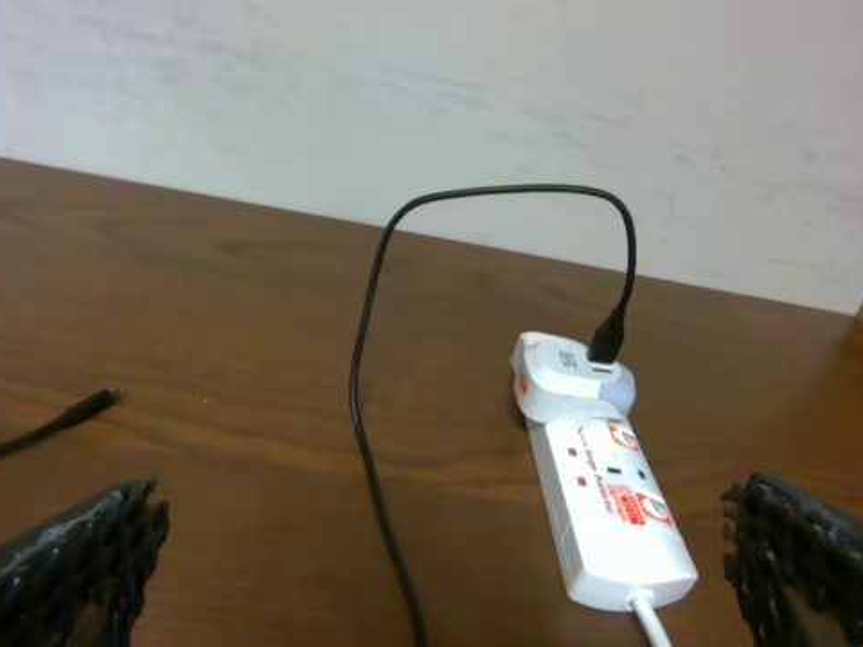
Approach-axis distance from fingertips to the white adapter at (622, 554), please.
13.9cm

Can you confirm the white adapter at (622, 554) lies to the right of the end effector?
yes

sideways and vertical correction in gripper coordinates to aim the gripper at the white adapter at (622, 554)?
right by 9.2cm, down by 15.0cm

